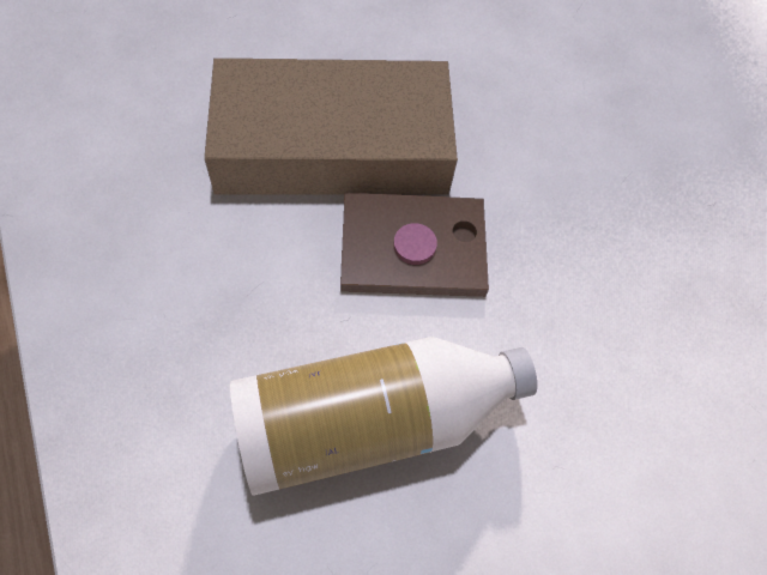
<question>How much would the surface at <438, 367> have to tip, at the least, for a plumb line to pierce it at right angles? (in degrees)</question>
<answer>8°</answer>
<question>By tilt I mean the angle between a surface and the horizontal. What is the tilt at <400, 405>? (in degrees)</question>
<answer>20°</answer>
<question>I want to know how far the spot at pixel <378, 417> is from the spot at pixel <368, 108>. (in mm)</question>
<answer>229 mm</answer>
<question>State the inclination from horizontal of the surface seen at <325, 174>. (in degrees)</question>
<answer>90°</answer>
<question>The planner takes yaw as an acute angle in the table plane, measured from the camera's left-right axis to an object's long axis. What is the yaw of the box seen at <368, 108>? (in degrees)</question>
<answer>2°</answer>
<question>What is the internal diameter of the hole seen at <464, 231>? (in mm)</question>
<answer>17 mm</answer>
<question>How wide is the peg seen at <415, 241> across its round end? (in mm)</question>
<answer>29 mm</answer>
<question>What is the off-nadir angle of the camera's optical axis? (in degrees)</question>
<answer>26°</answer>
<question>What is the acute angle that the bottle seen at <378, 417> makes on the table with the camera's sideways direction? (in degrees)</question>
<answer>14°</answer>
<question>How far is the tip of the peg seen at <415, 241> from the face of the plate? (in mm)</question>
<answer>6 mm</answer>
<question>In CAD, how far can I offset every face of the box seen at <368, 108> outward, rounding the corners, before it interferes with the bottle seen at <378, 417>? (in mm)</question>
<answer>128 mm</answer>
